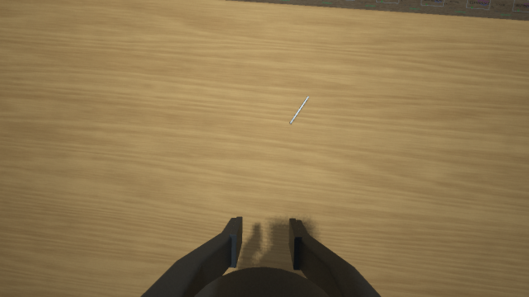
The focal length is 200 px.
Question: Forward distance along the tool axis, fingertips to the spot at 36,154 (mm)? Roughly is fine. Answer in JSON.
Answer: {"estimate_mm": 170}

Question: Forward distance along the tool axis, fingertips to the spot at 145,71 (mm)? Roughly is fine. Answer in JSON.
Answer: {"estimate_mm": 158}

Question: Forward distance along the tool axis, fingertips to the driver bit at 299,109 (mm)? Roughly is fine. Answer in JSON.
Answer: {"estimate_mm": 148}

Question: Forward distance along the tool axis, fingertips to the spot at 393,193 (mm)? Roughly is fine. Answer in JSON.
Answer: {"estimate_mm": 150}

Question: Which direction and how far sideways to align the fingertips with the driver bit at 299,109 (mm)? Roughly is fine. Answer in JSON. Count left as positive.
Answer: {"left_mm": -52}

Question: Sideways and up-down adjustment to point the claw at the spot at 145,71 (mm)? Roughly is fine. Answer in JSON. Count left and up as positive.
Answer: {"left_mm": 202, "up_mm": 193}

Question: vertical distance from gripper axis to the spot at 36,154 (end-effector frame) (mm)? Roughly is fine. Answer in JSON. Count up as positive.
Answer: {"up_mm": 53}

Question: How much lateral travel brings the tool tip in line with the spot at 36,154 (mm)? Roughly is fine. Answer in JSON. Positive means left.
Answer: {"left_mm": 406}

